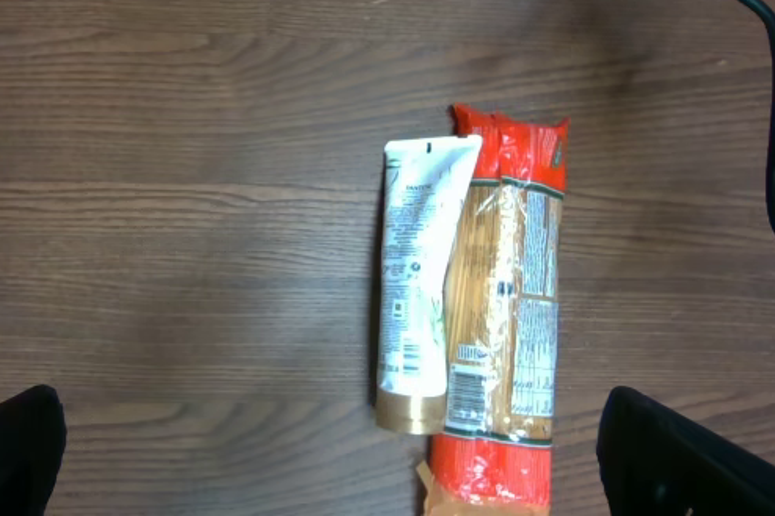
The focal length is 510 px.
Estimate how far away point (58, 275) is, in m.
0.37
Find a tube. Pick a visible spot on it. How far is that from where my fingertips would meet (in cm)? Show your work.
Where the fingertips would meet: pixel (318, 415), depth ≈ 9.5 cm
Tube: pixel (430, 163), depth ≈ 37.3 cm
Forward = object depth − fingertip depth = 37.3 − 9.5 = 27.8 cm
Right of the fingertips ≈ 7.9 cm
Down from the fingertips ≈ -8.6 cm
Distance = √(forward² + right² + down²) = √(27.8² + 7.9² + (-8.6)²) = 30.2 cm
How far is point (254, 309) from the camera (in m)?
0.38
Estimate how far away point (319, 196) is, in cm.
39.6
